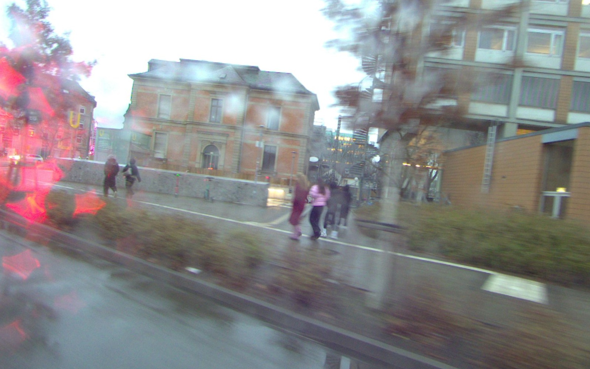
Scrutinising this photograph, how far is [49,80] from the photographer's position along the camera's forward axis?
36.9 ft

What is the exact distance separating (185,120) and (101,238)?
115ft

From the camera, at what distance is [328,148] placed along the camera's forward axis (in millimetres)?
74197

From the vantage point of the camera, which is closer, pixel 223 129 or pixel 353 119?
pixel 353 119

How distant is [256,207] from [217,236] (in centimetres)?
1254

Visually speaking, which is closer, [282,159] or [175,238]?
[175,238]

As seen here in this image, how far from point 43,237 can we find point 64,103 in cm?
544

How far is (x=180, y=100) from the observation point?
40.9m

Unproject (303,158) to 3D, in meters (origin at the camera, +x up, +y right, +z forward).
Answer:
(2.64, 0.93, 38.99)

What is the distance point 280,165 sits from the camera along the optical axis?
129 ft

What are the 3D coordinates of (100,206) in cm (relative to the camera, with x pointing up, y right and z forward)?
(-48, -434, 836)

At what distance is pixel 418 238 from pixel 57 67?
11591mm

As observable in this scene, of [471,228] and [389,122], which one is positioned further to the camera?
[471,228]

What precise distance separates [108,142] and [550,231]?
32.8 m

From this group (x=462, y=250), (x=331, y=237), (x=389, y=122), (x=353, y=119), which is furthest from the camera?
(x=331, y=237)

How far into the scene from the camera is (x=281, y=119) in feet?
129

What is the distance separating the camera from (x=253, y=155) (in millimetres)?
39725

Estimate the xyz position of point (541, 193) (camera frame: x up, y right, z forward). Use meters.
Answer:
(-0.41, 11.31, 16.29)

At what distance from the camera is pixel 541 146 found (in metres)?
16.4

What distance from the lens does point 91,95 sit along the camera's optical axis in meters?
12.4

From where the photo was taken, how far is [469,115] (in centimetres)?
464

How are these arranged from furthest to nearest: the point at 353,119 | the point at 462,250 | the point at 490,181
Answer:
the point at 490,181 → the point at 462,250 → the point at 353,119

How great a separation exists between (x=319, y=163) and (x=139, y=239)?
52631 millimetres
